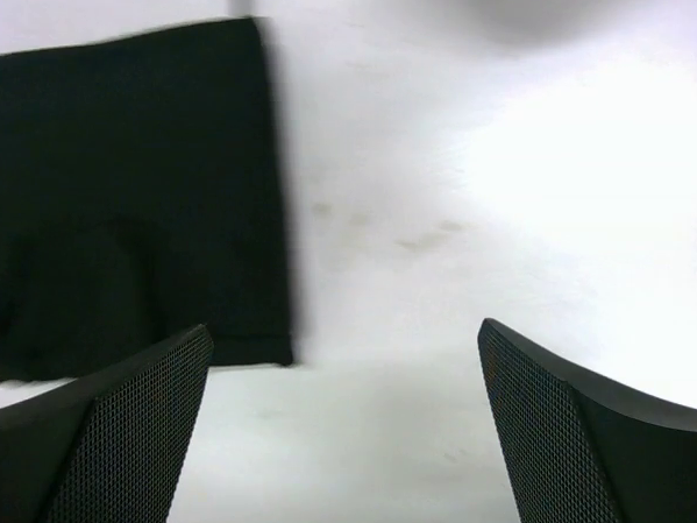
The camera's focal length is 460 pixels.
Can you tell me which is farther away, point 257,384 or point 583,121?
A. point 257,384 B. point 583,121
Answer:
A
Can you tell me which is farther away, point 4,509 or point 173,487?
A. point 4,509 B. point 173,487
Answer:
B
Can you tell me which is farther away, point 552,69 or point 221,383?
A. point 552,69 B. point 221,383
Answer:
B
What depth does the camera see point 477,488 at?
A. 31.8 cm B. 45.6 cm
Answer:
A
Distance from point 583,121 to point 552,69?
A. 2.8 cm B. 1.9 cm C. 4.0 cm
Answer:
C
